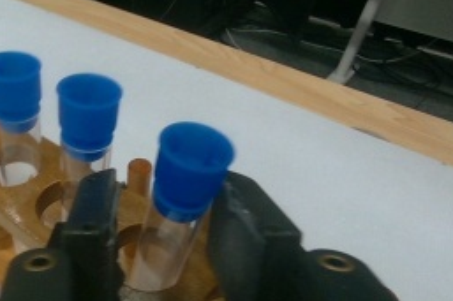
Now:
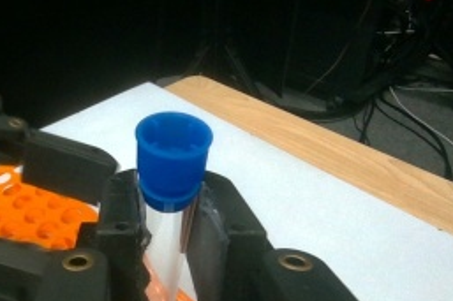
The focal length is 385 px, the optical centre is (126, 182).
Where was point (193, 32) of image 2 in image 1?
out of view
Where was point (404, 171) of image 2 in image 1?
[185, 39]
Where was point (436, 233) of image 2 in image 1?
[194, 71]
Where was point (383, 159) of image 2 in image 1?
[170, 31]
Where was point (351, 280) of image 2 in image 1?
hidden
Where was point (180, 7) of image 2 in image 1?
out of view
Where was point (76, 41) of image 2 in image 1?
out of view
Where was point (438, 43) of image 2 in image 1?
out of view
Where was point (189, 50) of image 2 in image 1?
out of view
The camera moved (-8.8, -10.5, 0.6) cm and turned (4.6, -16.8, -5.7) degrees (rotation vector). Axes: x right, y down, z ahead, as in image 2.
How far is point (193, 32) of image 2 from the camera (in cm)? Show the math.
Same point in image 1: out of view, so can't triangulate
Estimated depth ≈ 155.4 cm
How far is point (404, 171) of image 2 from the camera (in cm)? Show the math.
Same point in image 1: (185, 39)
Lens distortion: small
With the camera's turn undone = (185, 39) rotated by (-4.6, 16.8, 5.7) degrees = (320, 74)
Disparity in y = 74 - 171 = -97 px
Pixels from centre = 74 - 182 = -108 px
Depth = (focal length * move down - pixels from centre * move ahead) / disparity = (385 * (-10.5) - (-108) * 0.6) / (-97) = (-4042.5 - (-64.8)) / (-97) = -3977.7 / (-97) = 41.0 cm
